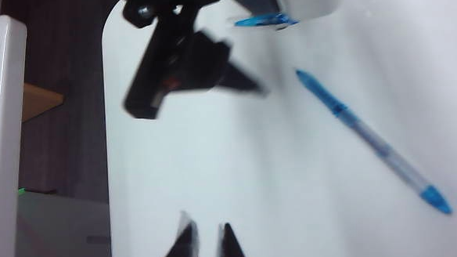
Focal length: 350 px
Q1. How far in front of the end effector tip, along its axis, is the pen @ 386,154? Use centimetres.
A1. 12.0

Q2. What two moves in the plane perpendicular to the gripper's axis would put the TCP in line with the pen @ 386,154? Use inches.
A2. right 4.2, then down 3.1

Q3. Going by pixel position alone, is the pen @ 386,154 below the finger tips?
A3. no

